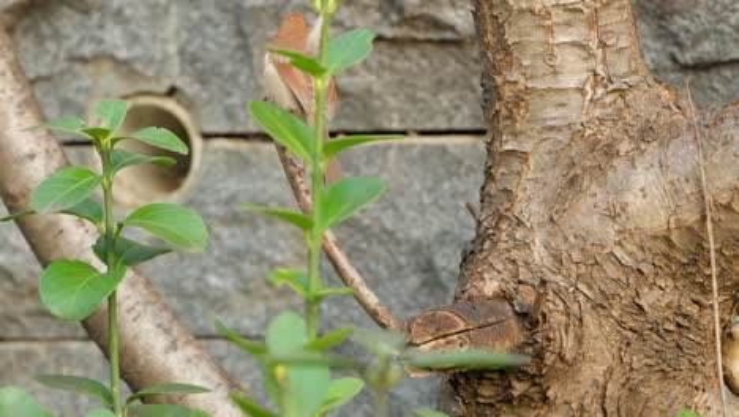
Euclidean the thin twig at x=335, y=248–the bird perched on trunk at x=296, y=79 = 18 centimetres.
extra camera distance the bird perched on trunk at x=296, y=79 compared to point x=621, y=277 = 23 centimetres.
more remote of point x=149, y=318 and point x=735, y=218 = Point x=149, y=318.
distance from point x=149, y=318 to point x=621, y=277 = 30 centimetres.
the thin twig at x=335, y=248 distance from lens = 89 centimetres.
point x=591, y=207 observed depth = 80 centimetres.
